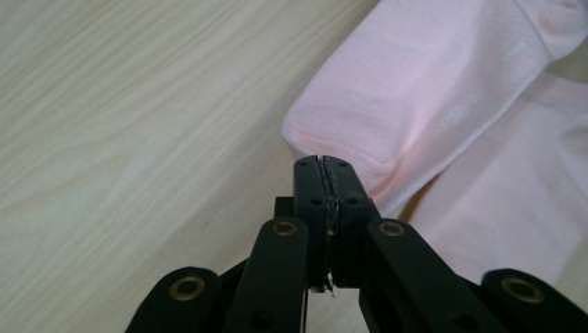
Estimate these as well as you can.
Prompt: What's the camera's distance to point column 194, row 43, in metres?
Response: 0.183 m.

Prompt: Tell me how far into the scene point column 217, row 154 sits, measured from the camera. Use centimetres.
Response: 17.0 cm.

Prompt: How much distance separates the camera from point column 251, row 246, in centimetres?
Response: 16.0 cm.

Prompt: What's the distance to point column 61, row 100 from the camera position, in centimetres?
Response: 17.1 cm.

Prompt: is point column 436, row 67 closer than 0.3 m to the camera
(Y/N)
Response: Y.

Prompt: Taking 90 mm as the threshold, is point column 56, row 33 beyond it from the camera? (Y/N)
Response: Y.

